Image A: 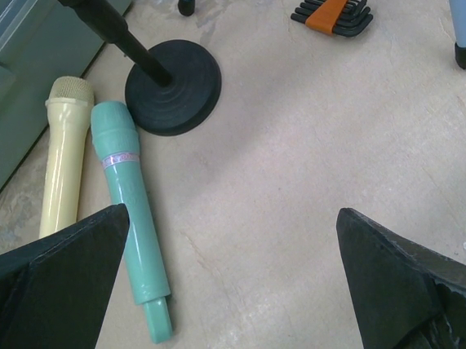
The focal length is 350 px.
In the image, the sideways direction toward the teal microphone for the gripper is left.
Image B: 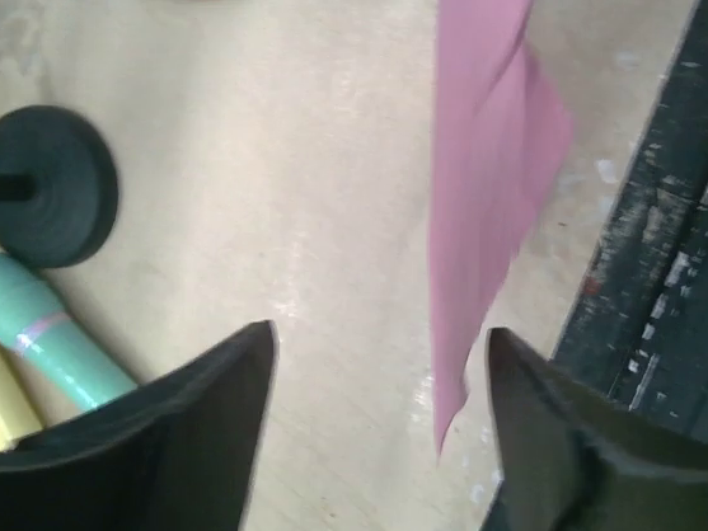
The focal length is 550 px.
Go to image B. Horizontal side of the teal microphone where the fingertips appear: right
